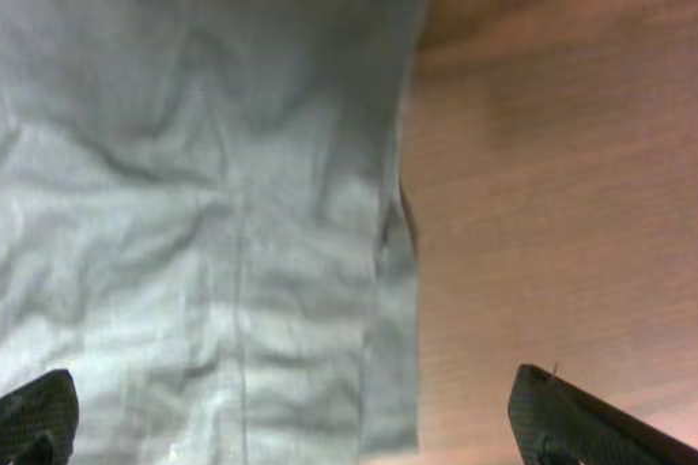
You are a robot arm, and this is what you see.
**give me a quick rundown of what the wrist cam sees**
A creased grey piece of fabric, maybe a garment, lies on a brown wood-look surface and fills the left and middle of the view. Dark gripper fingertips poke in at the bottom left and bottom right corners. The image is a bit blurry.

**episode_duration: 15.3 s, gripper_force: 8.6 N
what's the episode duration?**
The episode duration is 15.3 s.

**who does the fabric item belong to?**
Can't tell who owns it from the photo.

**Give the horizontal offset in the image from the fingertips to the wrinkled grey shorts seen at column 132, row 231. Tell me briefly.**
My estimate is 5.4 cm left.

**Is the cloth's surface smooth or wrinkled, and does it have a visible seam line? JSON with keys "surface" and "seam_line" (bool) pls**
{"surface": "wrinkled", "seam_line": true}

